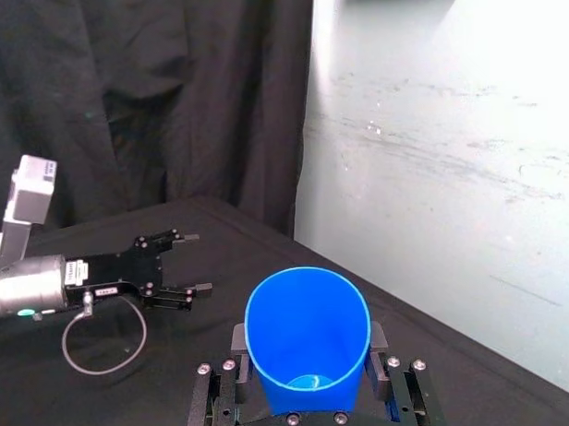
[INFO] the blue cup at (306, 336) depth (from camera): 19.8 centimetres
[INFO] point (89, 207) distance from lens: 78.3 centimetres
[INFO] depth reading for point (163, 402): 38.5 centimetres
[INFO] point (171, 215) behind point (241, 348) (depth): 65.5 centimetres
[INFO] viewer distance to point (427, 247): 80.0 centimetres
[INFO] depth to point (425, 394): 14.0 centimetres
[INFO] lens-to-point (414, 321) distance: 51.0 centimetres
